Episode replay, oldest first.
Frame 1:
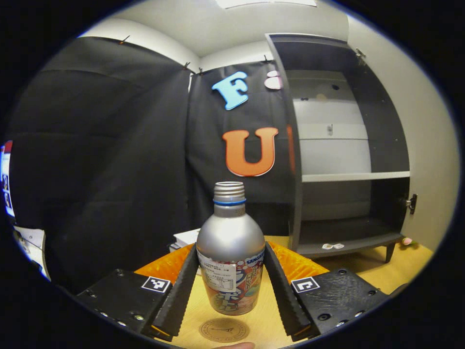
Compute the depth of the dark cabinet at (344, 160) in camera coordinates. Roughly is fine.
19 inches.
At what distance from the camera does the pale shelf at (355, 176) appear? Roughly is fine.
10 inches.
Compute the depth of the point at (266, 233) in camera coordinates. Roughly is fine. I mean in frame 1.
29 inches.
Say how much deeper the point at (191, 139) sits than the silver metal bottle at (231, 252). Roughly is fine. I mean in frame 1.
32 inches.
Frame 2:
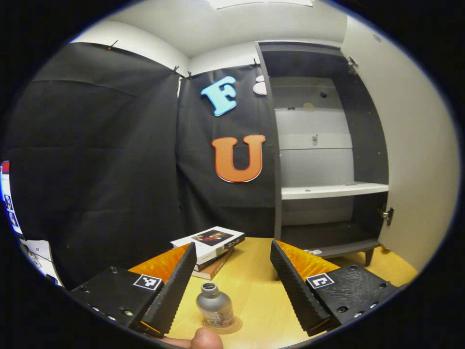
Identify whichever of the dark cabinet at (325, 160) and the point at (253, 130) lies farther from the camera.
The point at (253, 130).
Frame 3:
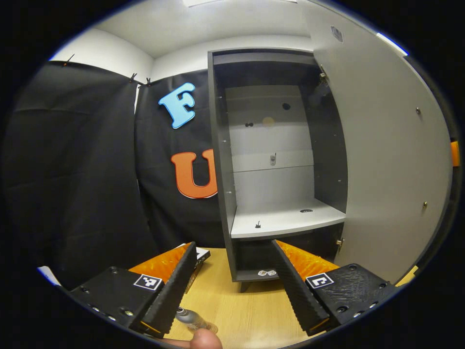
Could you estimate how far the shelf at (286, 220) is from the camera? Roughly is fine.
16 inches.
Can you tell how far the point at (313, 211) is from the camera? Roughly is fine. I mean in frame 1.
20 inches.
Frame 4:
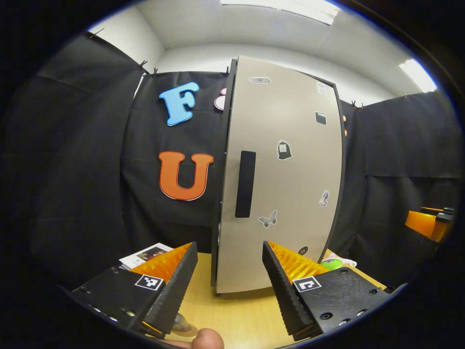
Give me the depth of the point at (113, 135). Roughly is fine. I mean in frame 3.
26 inches.
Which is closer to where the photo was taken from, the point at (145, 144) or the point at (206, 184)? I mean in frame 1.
The point at (145, 144).
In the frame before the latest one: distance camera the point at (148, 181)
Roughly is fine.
34 inches.
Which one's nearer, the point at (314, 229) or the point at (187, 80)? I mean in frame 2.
The point at (314, 229).
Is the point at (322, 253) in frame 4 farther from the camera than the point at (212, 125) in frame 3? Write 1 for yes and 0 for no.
1
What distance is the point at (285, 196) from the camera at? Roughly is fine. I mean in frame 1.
29 inches.
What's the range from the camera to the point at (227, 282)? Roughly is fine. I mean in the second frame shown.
15 inches.
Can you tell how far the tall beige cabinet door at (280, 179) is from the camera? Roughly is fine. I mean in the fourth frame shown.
14 inches.
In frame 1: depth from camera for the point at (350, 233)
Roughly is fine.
13 inches.
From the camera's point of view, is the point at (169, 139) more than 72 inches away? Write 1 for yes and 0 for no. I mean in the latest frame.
0
